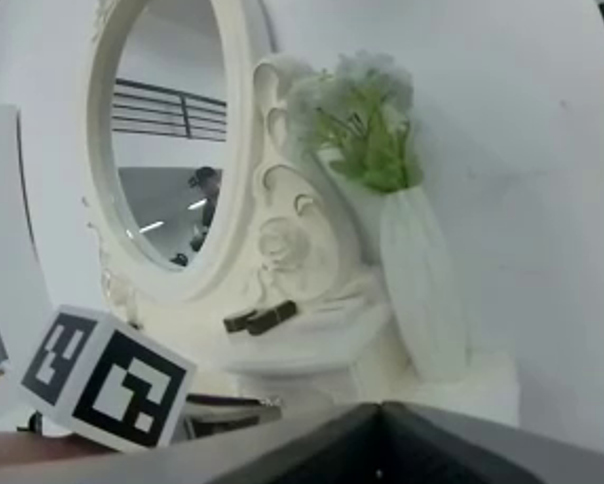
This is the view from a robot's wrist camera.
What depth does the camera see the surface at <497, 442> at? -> Roughly 2.6 in from the viewpoint.
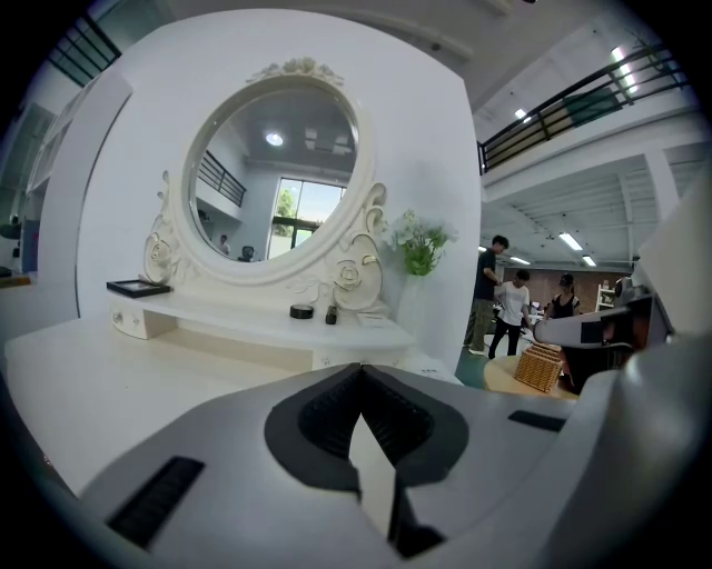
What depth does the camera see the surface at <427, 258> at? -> Roughly 14.4 in from the viewpoint.
